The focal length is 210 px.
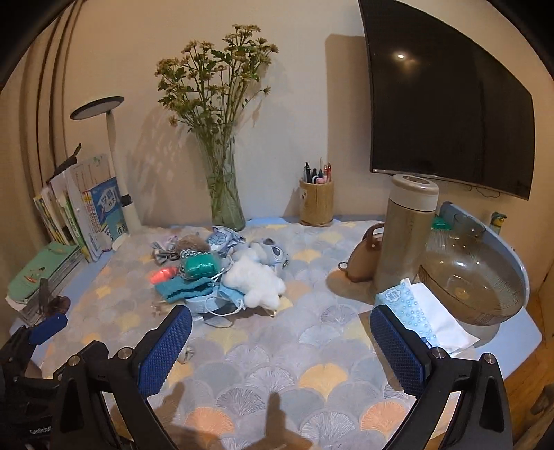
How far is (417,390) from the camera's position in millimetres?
51

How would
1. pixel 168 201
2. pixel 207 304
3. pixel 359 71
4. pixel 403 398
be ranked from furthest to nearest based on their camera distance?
pixel 168 201, pixel 359 71, pixel 207 304, pixel 403 398

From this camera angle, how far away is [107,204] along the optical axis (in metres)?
0.511

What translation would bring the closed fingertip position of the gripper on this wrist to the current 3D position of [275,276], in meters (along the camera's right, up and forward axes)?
(-0.007, -0.012, 0.206)

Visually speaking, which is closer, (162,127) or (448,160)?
(448,160)

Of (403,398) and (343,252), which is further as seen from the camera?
(343,252)

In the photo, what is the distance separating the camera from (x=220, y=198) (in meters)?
0.541

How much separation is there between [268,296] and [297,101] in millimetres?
484

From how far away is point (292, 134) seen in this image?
1.692 feet

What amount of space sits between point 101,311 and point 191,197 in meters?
0.420

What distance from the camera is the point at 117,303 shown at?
12.96 inches

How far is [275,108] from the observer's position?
0.478 metres

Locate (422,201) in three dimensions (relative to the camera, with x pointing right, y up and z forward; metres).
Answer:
(0.169, 0.052, 0.208)

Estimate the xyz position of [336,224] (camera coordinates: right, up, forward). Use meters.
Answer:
(0.153, 0.057, 0.560)

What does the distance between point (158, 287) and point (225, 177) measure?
0.333m

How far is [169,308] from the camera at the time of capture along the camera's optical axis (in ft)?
0.919

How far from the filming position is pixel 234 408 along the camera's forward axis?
0.608ft

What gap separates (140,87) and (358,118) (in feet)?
2.149

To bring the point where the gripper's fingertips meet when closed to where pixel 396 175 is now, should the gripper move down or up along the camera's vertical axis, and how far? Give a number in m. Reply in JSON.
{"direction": "up", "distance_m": 0.128}

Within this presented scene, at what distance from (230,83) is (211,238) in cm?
35.5

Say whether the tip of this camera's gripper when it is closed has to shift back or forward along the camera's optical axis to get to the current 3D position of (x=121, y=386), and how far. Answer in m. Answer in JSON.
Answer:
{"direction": "back", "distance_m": 0.087}

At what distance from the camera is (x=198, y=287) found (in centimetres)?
31.2

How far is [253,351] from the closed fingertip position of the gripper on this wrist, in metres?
0.168

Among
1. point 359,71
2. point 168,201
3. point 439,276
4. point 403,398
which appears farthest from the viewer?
point 168,201

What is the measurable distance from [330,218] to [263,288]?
330 mm

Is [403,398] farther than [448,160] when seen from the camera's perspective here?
No

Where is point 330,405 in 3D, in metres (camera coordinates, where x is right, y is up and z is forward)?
(0.056, -0.177, 0.182)
